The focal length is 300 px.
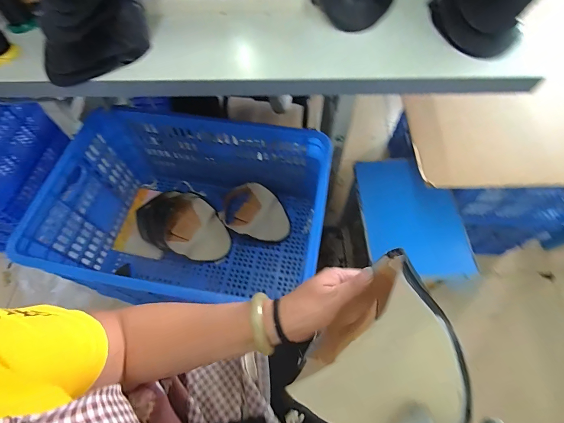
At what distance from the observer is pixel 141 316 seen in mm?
355

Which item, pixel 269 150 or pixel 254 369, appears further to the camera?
pixel 269 150

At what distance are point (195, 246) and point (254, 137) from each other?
1.160 feet

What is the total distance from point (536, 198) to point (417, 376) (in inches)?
31.46

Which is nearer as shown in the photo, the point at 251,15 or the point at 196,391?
the point at 196,391

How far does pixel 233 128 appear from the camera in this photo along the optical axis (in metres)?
0.719

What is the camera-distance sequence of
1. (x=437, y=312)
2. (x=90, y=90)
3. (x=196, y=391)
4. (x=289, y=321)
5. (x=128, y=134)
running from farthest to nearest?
(x=128, y=134) > (x=90, y=90) > (x=196, y=391) > (x=289, y=321) > (x=437, y=312)

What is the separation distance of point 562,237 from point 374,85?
3.359ft

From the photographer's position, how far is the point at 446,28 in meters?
0.587

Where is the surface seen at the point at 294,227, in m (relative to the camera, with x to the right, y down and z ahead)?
(0.038, 0.050, 0.913)

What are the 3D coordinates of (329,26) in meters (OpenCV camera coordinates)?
(0.092, -0.359, 0.585)

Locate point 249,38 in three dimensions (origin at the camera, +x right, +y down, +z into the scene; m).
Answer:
(-0.069, -0.365, 0.632)

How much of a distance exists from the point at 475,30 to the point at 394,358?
62.1 centimetres

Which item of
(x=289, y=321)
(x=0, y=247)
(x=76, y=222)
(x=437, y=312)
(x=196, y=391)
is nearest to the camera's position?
(x=437, y=312)

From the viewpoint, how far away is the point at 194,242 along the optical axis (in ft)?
2.816

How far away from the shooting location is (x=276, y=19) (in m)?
0.601

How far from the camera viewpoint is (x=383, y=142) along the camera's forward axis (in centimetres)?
134.5

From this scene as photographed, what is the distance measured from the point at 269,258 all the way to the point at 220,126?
379 mm

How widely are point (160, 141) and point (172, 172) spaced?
0.430 feet

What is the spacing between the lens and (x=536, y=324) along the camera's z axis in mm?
1048

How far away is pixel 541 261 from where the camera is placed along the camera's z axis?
3.708 ft

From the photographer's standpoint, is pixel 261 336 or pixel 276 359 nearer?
pixel 261 336

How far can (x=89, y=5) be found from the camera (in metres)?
0.492
